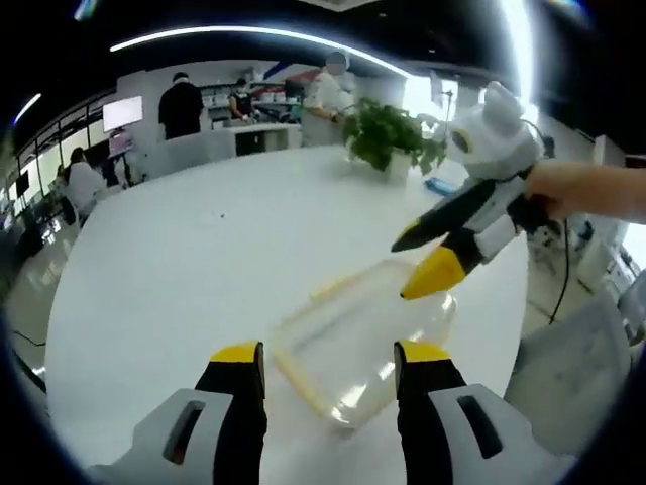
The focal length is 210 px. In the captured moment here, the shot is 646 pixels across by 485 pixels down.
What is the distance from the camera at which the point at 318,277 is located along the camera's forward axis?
0.308m

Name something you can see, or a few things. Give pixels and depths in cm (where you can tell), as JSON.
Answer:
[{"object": "potted green plant", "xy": [389, 131], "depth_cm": 58.6}, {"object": "white table", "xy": [172, 263], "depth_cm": 29.6}, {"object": "clear plastic container", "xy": [359, 340]}]

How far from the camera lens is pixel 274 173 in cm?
70.6

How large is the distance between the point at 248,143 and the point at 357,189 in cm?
307.3

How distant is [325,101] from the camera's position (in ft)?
4.595

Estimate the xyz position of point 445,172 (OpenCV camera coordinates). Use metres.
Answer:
(0.666, -0.406, 1.045)

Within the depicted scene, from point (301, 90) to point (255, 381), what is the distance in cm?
400.1

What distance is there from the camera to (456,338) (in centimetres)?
22.4

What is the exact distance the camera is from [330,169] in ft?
2.573

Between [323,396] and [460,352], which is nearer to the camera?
[323,396]

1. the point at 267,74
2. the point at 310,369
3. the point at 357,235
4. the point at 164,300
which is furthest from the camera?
the point at 267,74

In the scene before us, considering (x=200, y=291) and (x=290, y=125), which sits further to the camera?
(x=290, y=125)

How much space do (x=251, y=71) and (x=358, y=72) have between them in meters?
2.695

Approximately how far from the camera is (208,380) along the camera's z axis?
0.062 m

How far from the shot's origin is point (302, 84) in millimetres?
2921

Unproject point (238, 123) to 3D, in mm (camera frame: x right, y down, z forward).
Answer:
(-1539, -2036, 2999)

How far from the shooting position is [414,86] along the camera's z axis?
3.761 meters

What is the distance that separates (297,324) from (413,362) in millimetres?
169
